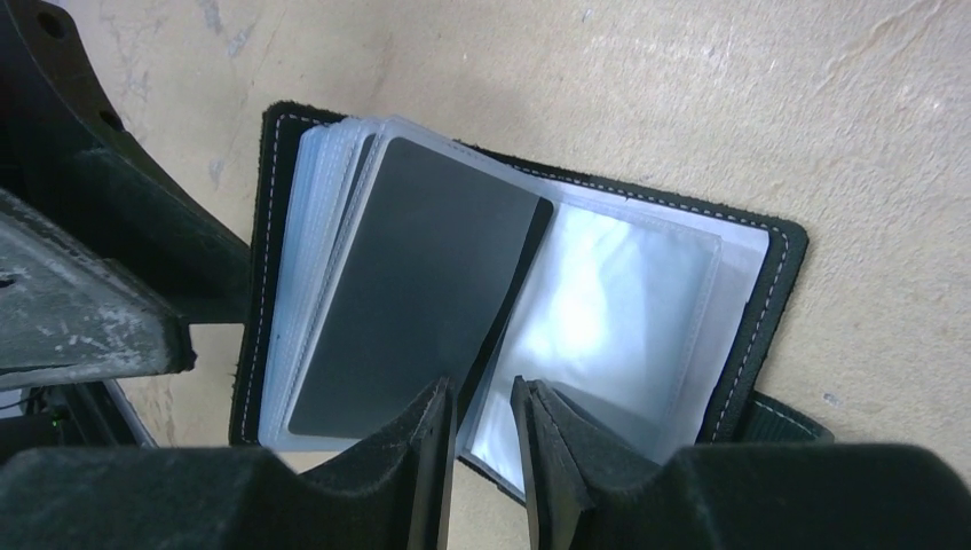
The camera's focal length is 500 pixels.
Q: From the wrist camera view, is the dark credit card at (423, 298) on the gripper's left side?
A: yes
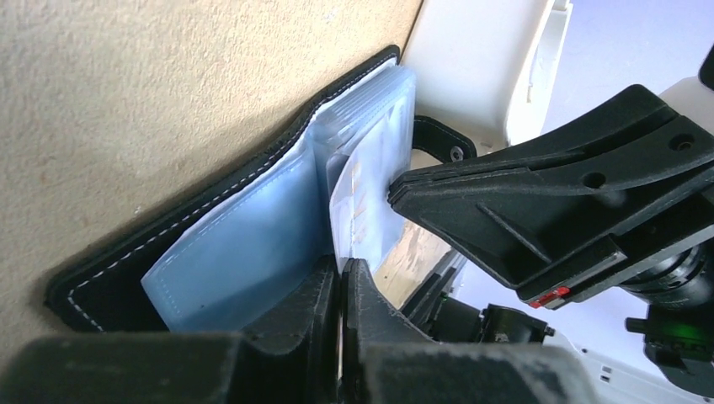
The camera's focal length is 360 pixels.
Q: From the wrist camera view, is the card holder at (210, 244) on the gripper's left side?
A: yes
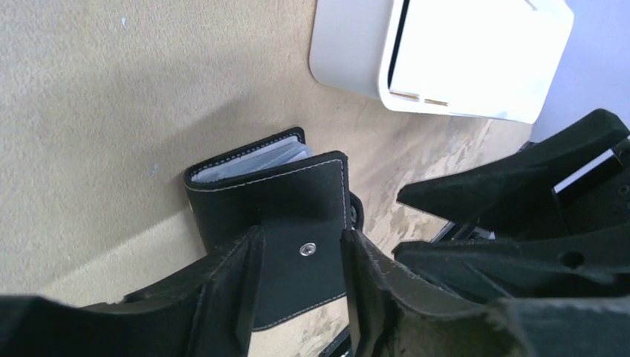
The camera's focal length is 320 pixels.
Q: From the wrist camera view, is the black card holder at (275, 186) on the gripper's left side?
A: yes
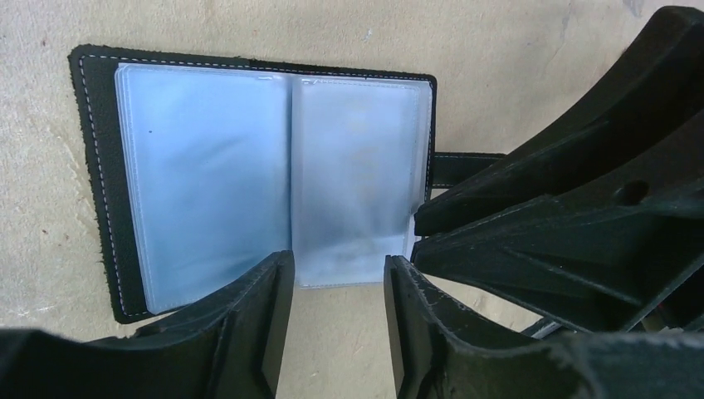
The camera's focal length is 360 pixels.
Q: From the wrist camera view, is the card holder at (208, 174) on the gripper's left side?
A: yes
